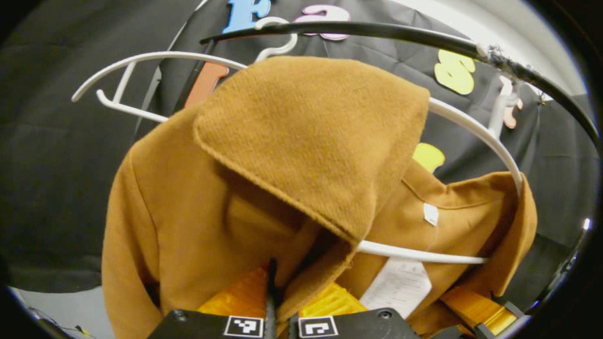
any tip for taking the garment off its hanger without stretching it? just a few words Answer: ease out one shoulder first
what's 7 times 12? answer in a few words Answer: it's 84
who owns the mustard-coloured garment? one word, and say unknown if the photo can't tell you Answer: unknown
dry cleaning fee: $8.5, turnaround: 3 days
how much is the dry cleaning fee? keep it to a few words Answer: $8.5
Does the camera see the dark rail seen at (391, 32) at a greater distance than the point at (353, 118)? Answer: yes
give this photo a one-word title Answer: hanging
